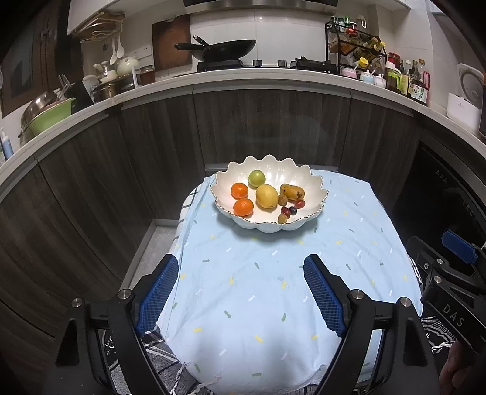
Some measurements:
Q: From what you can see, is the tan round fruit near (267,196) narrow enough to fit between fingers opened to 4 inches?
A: yep
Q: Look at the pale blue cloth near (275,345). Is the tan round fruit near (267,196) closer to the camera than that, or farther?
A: farther
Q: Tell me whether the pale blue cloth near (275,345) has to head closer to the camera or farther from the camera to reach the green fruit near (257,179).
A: farther
